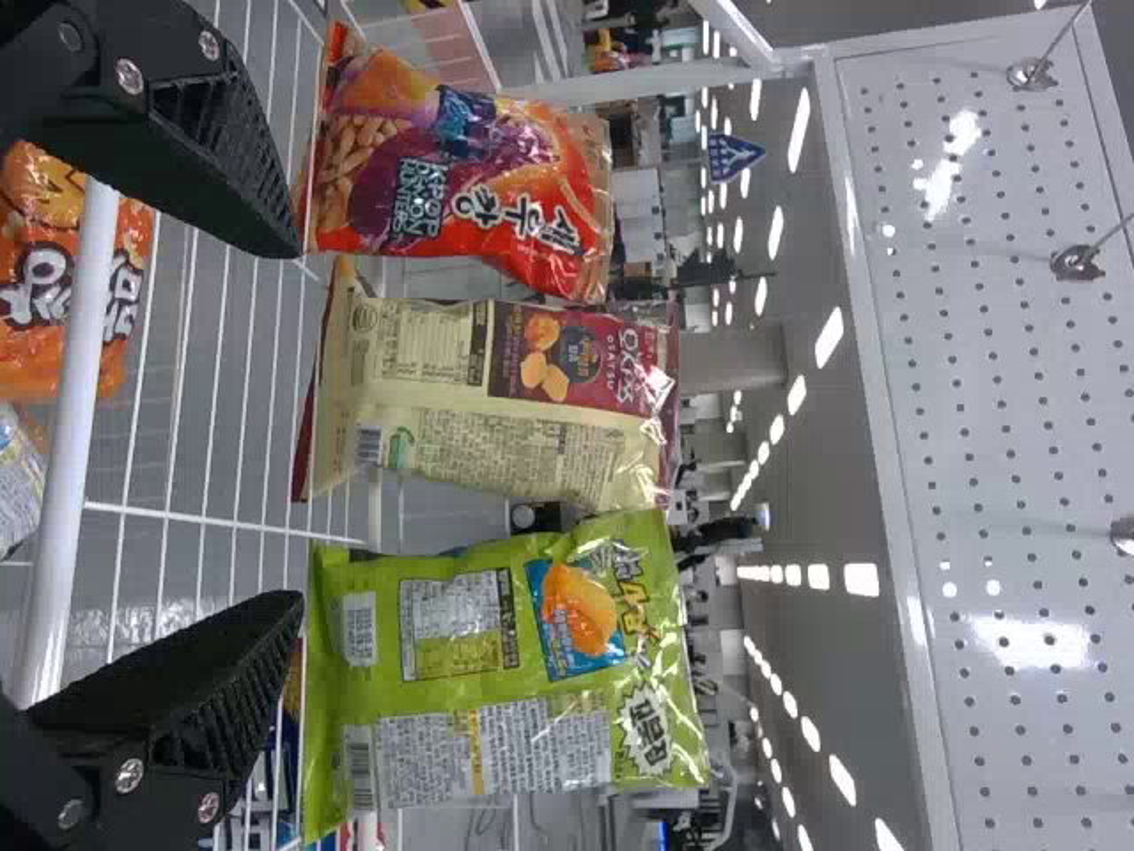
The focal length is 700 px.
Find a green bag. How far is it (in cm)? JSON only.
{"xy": [505, 674], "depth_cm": 39.1}
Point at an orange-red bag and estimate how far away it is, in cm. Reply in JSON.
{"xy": [463, 174], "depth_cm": 45.1}
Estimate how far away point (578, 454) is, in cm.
44.0
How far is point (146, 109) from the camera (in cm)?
11.3
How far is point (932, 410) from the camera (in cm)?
44.7
